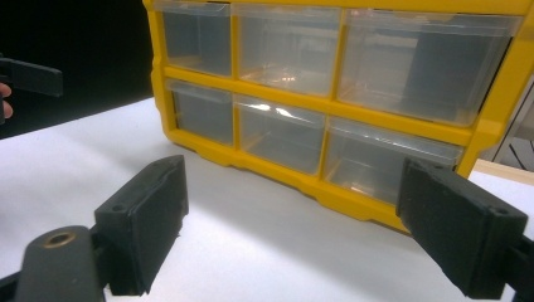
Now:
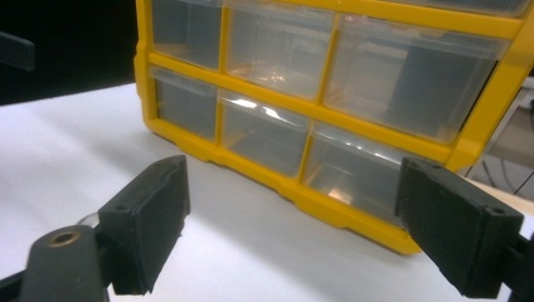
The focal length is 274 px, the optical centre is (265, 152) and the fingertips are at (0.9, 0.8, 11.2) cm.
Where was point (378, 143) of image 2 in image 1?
[396, 132]
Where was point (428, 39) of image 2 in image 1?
[438, 24]
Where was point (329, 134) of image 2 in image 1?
[345, 128]
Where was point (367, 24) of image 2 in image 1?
[373, 16]
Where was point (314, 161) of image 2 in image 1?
[333, 157]
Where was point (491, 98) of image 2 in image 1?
[509, 76]
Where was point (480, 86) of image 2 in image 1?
[496, 64]
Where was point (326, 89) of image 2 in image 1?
[339, 85]
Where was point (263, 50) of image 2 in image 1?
[273, 53]
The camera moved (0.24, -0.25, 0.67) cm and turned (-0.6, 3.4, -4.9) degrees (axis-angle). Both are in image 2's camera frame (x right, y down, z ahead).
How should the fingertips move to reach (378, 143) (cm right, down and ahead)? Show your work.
Same point in image 1: (396, 132)
Lens distortion: small
Corrected for the turn = (396, 132) rotated by (0.6, -3.4, 4.9) degrees = (378, 140)
Disparity in y = 140 − 143 = -3 px, too small to triangulate
Depth by eye ≈ 24.4 cm
Right of the camera = (x − centre x) × depth ÷ focal length = (378 − 265) × 24.4 ÷ 274 = 10.1 cm
Down from the camera = (y − centre y) × depth ÷ focal length = (143 − 152) × 24.4 ÷ 274 = -0.8 cm
Offset = (right, down, depth) − fingertips = (10.1, -0.8, 24.4) − (0.9, 0.8, 11.2) = (9.2, -1.6, 13.2) cm
Would the fingertips close on that exact spot? no
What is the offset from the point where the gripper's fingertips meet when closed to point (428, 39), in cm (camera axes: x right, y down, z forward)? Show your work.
Same point in image 1: (438, 24)
Lens distortion: small
Corrected for the turn = (438, 24) rotated by (0.6, -3.4, 4.9) degrees = (427, 39)
Disparity in x = 427 − 428 = -1 px, too small to triangulate
Depth by eye ≈ 19.7 cm
Right of the camera = (x − centre x) × depth ÷ focal length = (428 − 265) × 19.7 ÷ 274 = 11.7 cm
Down from the camera = (y − centre y) × depth ÷ focal length = (39 − 152) × 19.7 ÷ 274 = -8.1 cm
Offset = (right, down, depth) − fingertips = (11.7, -8.1, 19.7) − (0.9, 0.8, 11.2) = (10.8, -8.9, 8.5) cm
Would the fingertips close on that exact spot? no
